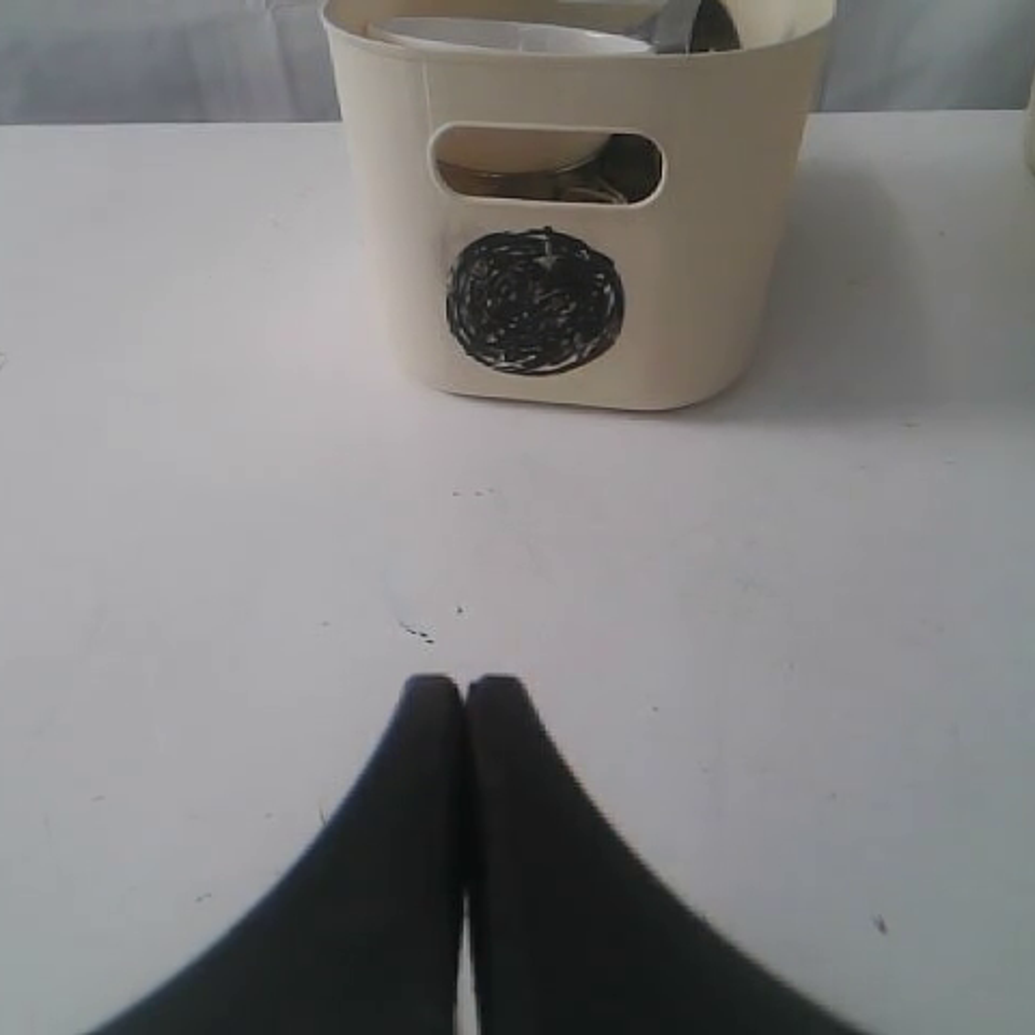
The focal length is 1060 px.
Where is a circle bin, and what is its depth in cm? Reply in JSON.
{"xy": [622, 307], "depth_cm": 38.3}
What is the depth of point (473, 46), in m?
0.43
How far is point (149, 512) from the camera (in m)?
0.39
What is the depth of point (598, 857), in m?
0.08
